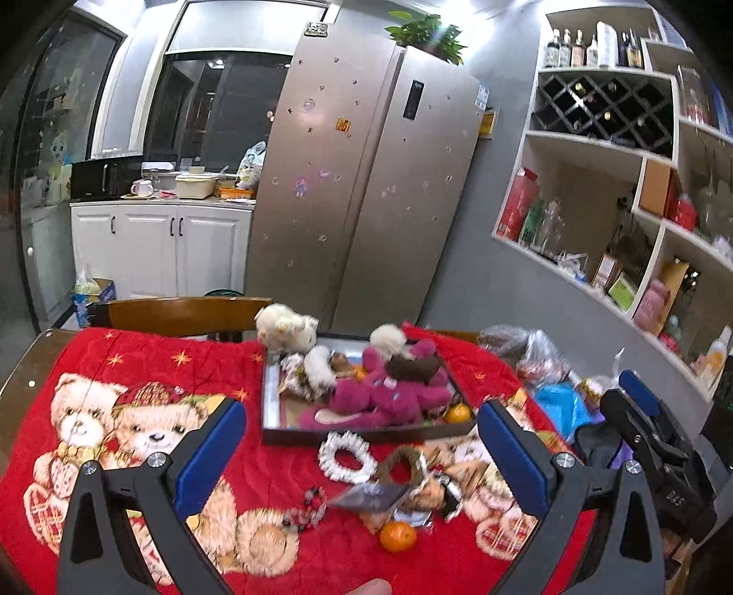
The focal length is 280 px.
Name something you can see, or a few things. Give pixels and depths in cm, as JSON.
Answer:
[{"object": "white plush", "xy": [287, 326], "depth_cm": 38.7}, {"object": "loose orange", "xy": [397, 536], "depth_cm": 22.0}, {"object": "sorting tray", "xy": [270, 398], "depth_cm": 36.7}, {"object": "red blanket", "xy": [137, 357], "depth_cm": 34.4}, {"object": "magenta plush", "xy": [390, 393], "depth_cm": 36.9}]

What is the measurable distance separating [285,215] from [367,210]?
349 millimetres

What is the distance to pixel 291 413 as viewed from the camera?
359 millimetres

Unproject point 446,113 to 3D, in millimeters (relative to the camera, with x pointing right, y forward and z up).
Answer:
(381, 967, 898)

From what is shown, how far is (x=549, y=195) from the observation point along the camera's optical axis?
3.075 ft

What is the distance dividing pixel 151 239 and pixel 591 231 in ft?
7.003

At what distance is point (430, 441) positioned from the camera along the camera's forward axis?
380mm

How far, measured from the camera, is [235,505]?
0.228 m

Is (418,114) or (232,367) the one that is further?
(418,114)

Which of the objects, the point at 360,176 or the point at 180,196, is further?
the point at 180,196

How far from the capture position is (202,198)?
1.348 m

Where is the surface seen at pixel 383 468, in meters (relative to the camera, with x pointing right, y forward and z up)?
(0.028, 0.311, -0.189)

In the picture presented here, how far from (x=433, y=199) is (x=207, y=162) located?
150.8cm

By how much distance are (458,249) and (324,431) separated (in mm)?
1201

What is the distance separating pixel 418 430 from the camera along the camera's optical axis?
1.155 ft

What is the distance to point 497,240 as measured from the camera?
1.058 metres

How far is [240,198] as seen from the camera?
1.434 m

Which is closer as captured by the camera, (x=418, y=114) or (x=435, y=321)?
(x=418, y=114)
